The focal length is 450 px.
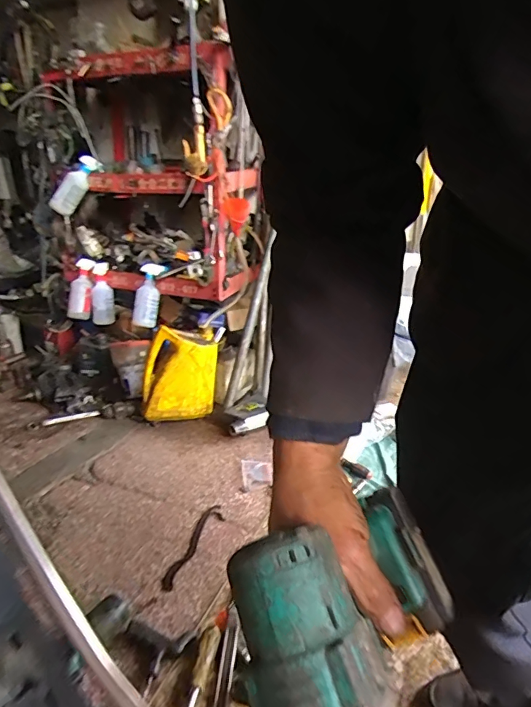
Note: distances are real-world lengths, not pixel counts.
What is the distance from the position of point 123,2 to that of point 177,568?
193.0 centimetres

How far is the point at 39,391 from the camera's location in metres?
1.598

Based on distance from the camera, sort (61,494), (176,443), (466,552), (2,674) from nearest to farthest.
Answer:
(2,674) < (466,552) < (61,494) < (176,443)

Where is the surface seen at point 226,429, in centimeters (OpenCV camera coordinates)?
(-12.6, 24.7, 146.0)

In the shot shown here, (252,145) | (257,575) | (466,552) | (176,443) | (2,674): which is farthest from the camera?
(252,145)

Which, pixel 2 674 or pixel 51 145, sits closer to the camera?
pixel 2 674

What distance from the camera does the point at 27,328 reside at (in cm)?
206.0

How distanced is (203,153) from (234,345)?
0.674 meters

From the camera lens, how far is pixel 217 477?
4.002ft

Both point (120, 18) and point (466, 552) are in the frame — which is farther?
point (120, 18)

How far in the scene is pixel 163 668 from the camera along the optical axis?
0.718 meters

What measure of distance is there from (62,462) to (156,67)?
4.074 ft

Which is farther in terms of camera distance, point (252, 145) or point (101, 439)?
point (252, 145)

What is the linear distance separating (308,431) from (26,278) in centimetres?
208.7

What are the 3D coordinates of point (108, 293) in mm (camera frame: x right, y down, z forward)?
(-597, -228, 1720)

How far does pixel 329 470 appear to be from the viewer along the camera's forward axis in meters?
0.291

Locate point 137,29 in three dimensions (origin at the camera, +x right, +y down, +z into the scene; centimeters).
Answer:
(-49.0, -124.8, 173.9)

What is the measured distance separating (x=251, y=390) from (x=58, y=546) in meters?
0.820

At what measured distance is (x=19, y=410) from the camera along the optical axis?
1.589 meters

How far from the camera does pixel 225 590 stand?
0.875 metres

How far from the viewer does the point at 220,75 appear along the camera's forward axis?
133.9cm

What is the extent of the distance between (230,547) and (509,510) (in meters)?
0.690

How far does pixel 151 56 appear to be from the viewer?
1397 millimetres
